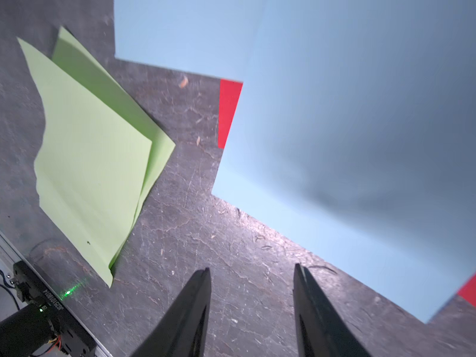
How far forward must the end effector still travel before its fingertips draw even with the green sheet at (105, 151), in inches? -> 4.6 inches
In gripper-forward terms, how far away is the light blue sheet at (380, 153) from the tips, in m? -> 0.036 metres
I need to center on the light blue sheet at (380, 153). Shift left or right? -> right
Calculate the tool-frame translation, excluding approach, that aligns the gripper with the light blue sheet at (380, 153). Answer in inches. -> right 2.7 inches, then up 2.0 inches
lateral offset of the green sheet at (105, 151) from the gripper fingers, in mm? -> left 138 millimetres
